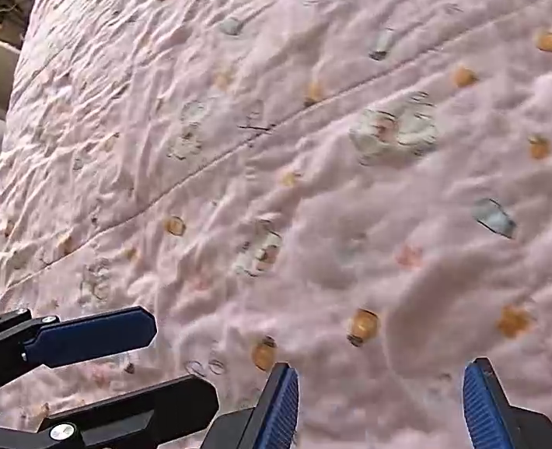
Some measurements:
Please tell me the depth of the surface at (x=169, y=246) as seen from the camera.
The surface at (x=169, y=246) sits about 15.7 in away.
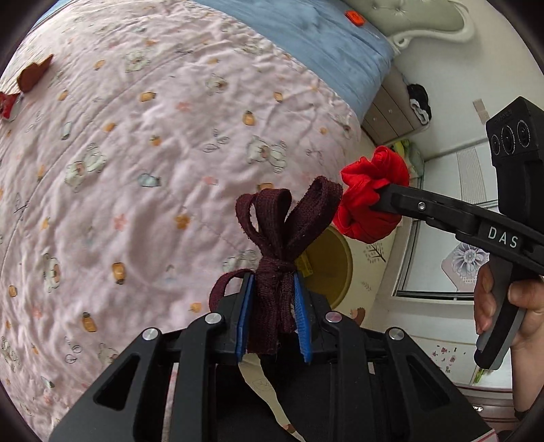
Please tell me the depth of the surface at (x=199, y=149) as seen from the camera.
The surface at (x=199, y=149) sits about 8.7 in away.
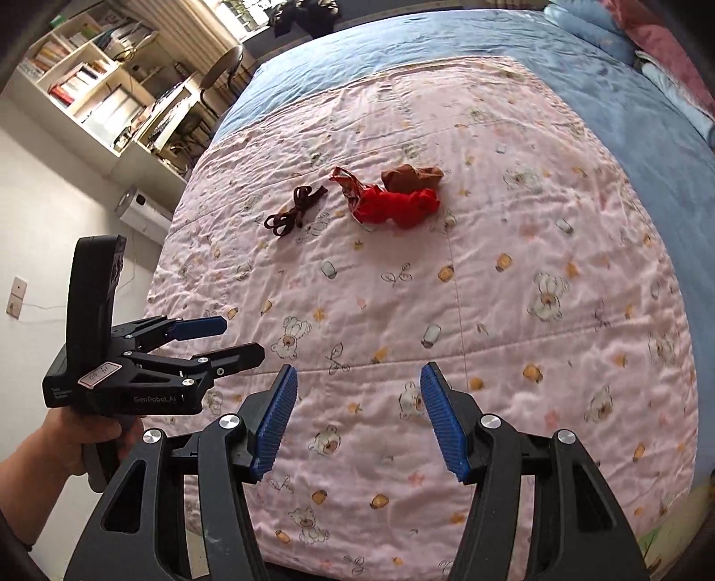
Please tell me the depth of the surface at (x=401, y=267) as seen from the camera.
The surface at (x=401, y=267) sits about 13.2 in away.
